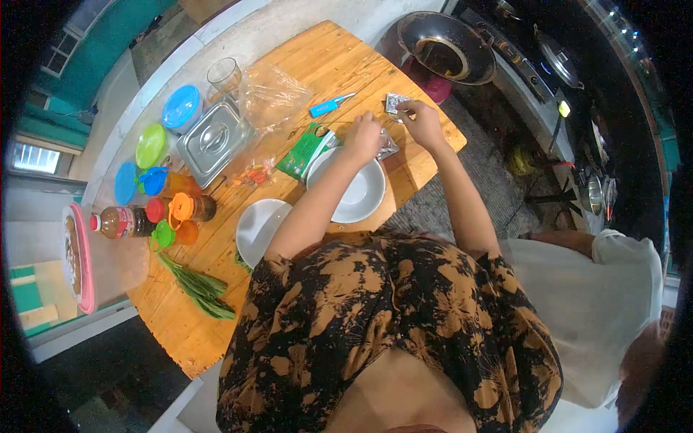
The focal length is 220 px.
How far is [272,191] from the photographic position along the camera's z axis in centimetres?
49.7

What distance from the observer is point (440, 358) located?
0.169 m

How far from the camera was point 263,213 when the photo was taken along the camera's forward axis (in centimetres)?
46.6

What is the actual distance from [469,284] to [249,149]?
46.2 centimetres

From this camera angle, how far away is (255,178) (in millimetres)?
488

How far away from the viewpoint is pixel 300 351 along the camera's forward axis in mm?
189

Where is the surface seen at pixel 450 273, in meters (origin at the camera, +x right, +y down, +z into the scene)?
(0.116, 0.059, 0.221)

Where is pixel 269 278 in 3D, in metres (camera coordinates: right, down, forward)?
(-0.105, 0.080, 0.286)

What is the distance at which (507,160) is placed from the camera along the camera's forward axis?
4.216 feet

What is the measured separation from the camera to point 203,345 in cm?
47.5

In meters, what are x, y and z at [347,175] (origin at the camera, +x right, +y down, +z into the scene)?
(0.002, -0.078, 0.387)

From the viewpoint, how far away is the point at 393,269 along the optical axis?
0.272 meters

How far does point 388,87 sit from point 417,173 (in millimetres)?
248

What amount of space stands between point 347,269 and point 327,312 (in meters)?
0.055

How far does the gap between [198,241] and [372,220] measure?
1.488 ft

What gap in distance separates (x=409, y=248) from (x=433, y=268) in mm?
45

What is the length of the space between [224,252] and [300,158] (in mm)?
298

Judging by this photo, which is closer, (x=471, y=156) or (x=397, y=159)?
(x=397, y=159)

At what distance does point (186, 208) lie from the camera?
1.251 feet
